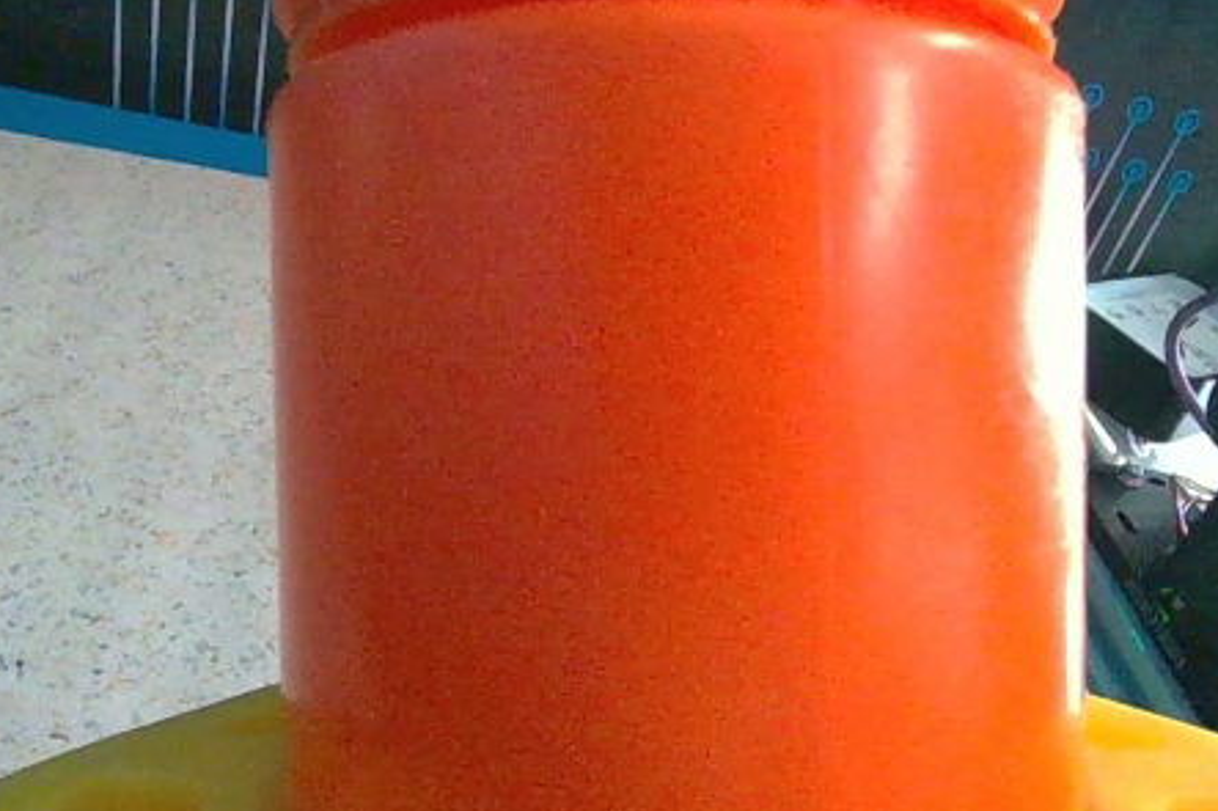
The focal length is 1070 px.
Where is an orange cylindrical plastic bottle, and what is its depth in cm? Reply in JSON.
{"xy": [680, 119], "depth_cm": 5.0}
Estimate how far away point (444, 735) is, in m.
0.055
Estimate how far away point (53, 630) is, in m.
0.311
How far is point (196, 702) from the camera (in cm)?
30.4
